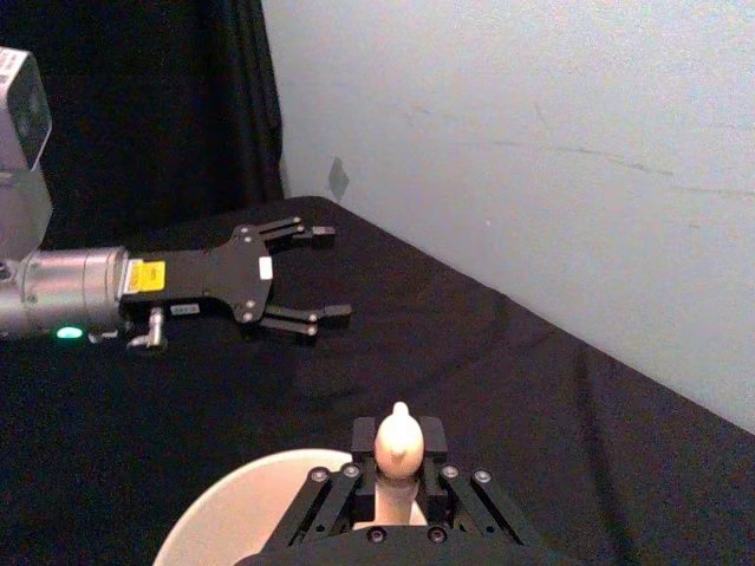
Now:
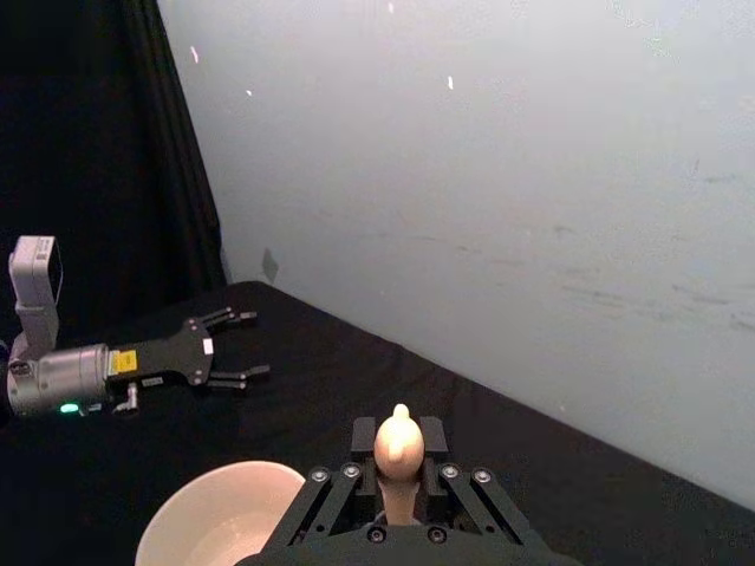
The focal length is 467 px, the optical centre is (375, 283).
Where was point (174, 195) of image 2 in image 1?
[232, 84]
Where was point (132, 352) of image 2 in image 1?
[161, 265]
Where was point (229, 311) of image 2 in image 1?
[297, 222]
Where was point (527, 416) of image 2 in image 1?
[701, 419]
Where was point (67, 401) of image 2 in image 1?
[65, 323]
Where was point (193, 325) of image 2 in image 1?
[246, 236]
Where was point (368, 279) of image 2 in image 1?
[471, 204]
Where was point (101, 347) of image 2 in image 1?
[116, 252]
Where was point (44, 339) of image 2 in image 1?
[22, 225]
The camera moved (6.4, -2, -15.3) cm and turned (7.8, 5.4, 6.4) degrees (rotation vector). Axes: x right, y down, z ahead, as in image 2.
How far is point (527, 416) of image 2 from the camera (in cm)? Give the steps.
Match in image 1: (701, 419)
Lens distortion: small
Without the rotation = (701, 419) rotated by (-7.8, -5.4, -6.4) degrees = (668, 445)
Disparity in x = 668 - 527 = 141 px
Pixels from centre = 668 - 375 = 293 px
Depth = (focal length · move right - pixels from centre · move ahead) / disparity = (467 · 6.4 - 293 · (-15.3)) / 141 = (2988.8 - (-4482.9)) / 141 = 7471.7 / 141 = 53.0 cm
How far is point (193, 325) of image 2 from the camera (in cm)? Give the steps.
Match in image 1: (246, 236)
Lens distortion: small
Without the rotation = (246, 236) rotated by (-7.8, -5.4, -6.4) degrees = (197, 317)
Disparity in y = 317 - 325 = -8 px, too small to triangulate
Estimated depth ≈ 48.6 cm
